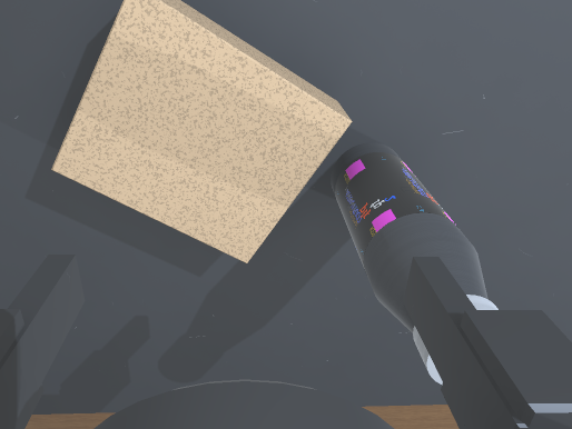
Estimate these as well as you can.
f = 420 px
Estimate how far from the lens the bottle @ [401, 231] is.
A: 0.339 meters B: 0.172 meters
B
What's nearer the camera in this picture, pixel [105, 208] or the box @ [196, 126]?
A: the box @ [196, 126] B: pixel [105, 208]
A
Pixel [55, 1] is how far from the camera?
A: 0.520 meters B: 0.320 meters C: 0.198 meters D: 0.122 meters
C
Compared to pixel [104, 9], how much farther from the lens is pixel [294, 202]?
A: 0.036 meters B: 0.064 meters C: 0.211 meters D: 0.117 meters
B
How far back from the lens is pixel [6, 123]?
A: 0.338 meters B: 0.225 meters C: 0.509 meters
B
